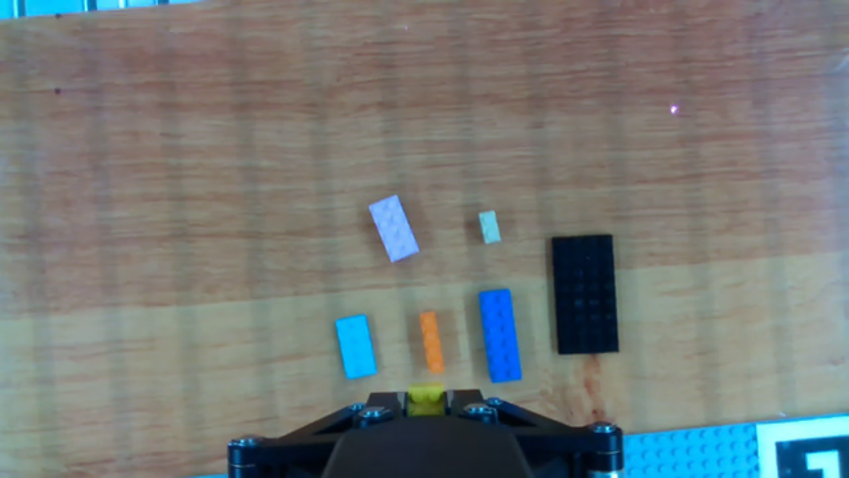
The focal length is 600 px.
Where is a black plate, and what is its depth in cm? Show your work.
Pixel: (583, 292)
Edges: (581, 235), (588, 353)
Span in the image = sqrt((588 - 581)^2 + (353 - 235)^2) = 118 px
Actual span: about 6.3 cm
Distance from the camera = focal length * actual span / span in the image = 600 * 6.3 / 118 = 32.0 cm
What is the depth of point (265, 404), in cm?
32.7
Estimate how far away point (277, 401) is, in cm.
32.7
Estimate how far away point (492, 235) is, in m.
0.315
